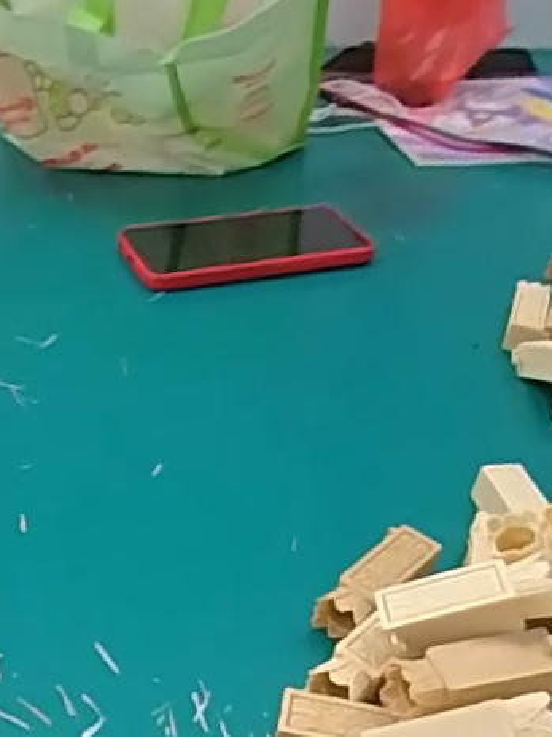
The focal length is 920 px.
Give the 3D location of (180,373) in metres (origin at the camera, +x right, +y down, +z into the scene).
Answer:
(-0.055, 0.004, 0.522)

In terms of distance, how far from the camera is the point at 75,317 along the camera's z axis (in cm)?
55.5

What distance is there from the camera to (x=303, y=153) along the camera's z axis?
85.7 centimetres

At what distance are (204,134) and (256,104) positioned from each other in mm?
53

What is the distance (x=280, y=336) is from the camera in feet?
1.912

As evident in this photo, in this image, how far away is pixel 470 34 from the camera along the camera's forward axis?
94.7 centimetres

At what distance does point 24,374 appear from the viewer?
0.500 metres

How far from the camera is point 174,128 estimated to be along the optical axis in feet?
2.579

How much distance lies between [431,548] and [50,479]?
181 mm

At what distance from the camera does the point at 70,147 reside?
29.59 inches

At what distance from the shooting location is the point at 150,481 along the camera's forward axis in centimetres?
44.3

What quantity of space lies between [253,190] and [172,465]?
39.7cm

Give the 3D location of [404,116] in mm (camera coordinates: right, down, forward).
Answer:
(117, -232, 933)

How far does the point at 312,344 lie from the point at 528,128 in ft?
1.505

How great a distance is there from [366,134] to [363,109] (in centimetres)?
4.6

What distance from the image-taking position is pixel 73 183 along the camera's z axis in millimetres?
754

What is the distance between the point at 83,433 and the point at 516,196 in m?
0.465

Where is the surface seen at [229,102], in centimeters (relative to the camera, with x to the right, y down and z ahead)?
(-3.8, -19.9, 73.9)
